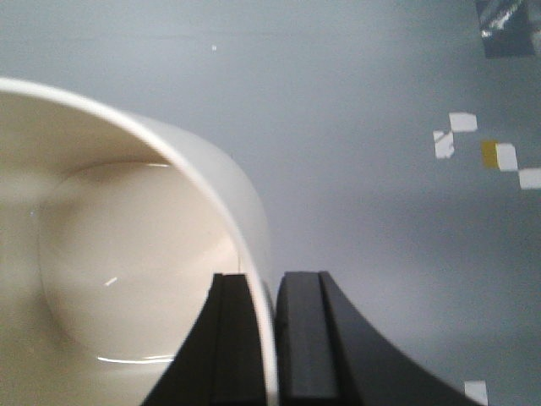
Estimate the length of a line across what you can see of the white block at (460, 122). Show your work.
Real span ≈ 6.9 cm
Endpoints: (450, 122), (476, 122)
Apparent span = 476 − 450 = 26 px
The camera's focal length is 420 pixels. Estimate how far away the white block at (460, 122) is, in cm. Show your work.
Distance from the camera = focal length × real span / apparent span = 420 × 6.9 / 26 = 111.5 cm
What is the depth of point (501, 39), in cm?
121.3
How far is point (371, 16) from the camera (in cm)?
126.5
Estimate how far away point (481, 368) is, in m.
0.975
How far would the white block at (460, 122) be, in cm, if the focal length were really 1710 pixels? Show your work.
Distance from the camera = focal length × real span / apparent span = 1710 × 6.9 / 26 = 453.8 cm
